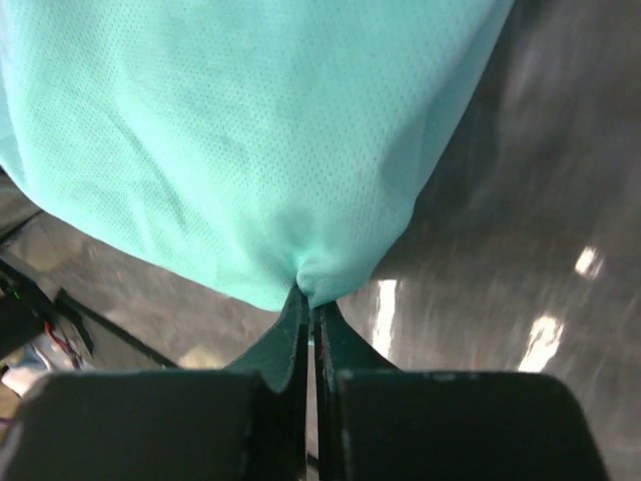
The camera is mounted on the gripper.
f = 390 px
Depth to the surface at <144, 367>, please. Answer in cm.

about 36.4 centimeters

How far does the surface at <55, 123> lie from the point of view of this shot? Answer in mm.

about 149 millimeters

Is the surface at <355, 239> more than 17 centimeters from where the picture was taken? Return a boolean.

false

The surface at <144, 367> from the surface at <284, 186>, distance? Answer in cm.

about 32.5 centimeters

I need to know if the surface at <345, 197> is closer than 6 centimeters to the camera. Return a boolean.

false

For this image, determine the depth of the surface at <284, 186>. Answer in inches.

about 4.3 inches

